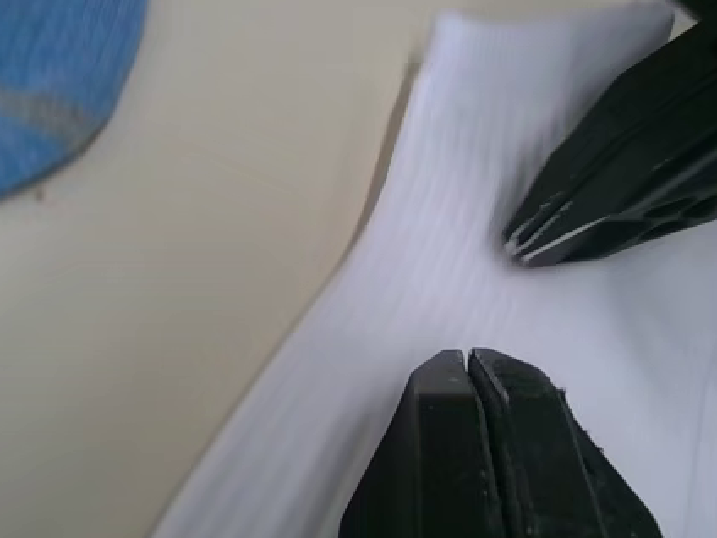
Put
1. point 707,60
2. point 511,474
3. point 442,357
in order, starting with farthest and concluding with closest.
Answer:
point 707,60
point 442,357
point 511,474

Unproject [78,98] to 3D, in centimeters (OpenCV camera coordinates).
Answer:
(-5.9, -3.6, 14.7)

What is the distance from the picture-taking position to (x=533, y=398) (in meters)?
0.073

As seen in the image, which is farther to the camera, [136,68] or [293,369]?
[136,68]

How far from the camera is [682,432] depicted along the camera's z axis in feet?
0.424

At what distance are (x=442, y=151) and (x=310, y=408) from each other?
0.069 metres

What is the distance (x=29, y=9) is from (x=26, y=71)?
0.061ft

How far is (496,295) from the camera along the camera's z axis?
13.2cm

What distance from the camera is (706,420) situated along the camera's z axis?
0.133 meters

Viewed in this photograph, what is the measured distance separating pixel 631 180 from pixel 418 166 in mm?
45

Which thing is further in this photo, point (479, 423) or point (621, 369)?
point (621, 369)

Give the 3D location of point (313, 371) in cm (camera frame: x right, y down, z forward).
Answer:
(-0.7, 1.7, 11.2)

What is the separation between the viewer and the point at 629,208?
12.2 cm

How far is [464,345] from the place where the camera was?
122 millimetres

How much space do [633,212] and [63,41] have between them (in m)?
0.127

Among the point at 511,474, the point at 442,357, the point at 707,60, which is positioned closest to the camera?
the point at 511,474

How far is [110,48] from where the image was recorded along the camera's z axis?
0.157 metres

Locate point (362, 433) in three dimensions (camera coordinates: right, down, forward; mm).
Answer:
(1, 25, 102)

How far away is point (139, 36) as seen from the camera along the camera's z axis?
0.163 metres

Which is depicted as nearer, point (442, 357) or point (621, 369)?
point (442, 357)

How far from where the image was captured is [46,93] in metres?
0.145

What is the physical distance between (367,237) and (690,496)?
0.081 meters

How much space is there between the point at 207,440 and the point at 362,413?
0.025 metres
